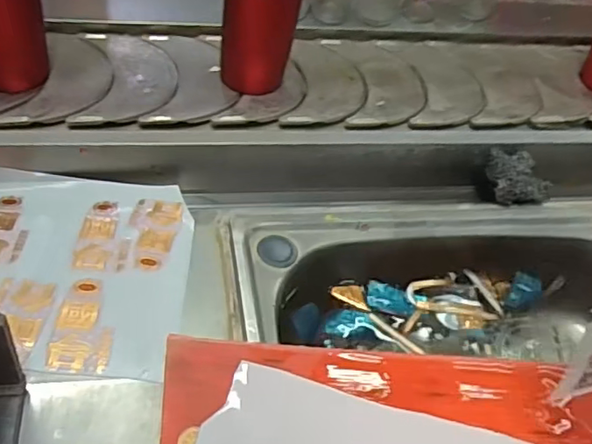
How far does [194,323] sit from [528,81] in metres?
0.55

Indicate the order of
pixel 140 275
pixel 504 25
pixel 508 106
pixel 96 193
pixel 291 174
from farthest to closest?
pixel 504 25 → pixel 508 106 → pixel 291 174 → pixel 96 193 → pixel 140 275

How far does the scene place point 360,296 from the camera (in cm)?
56.9

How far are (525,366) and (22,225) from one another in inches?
17.96

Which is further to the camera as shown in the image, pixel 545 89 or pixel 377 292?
pixel 545 89

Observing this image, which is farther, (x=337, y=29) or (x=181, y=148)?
(x=337, y=29)

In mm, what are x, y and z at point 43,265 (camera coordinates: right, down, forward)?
(-221, 39, 487)

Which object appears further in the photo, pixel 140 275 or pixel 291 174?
pixel 291 174

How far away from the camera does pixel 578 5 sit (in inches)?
36.33

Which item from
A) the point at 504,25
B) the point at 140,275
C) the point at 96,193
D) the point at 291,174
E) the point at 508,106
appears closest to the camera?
the point at 140,275

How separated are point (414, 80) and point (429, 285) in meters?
0.28

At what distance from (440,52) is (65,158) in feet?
1.65

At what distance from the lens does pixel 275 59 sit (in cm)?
64.5

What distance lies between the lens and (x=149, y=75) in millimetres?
655

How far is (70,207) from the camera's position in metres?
0.54

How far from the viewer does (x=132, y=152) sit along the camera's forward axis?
1.875ft

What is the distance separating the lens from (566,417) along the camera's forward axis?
479 mm

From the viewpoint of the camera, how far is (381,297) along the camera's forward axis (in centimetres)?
57.4

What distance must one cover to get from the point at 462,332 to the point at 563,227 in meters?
0.17

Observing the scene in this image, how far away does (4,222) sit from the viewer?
1.680 feet

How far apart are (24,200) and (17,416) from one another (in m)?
0.22

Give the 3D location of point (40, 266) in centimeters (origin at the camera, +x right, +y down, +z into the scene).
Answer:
(-22.3, 3.9, 48.6)

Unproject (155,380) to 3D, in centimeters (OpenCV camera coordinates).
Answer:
(-10.9, 12.2, 44.2)
